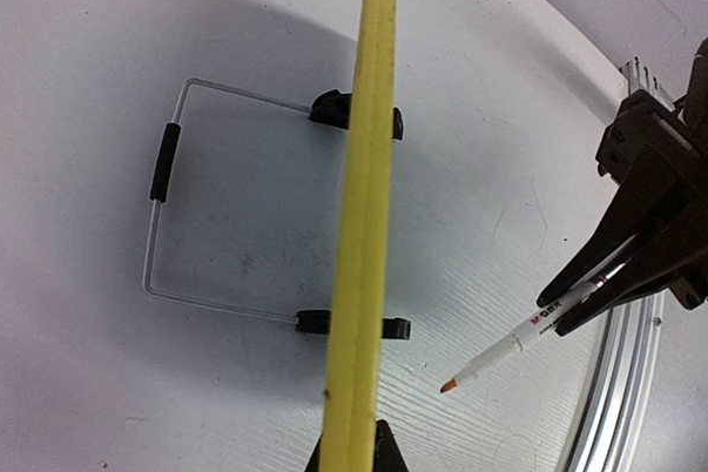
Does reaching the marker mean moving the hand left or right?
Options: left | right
right
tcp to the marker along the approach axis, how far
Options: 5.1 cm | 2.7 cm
5.1 cm
